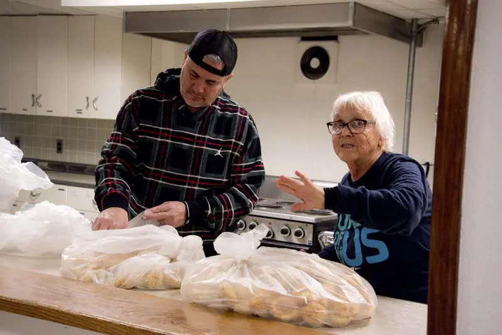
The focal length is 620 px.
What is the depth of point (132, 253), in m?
1.569
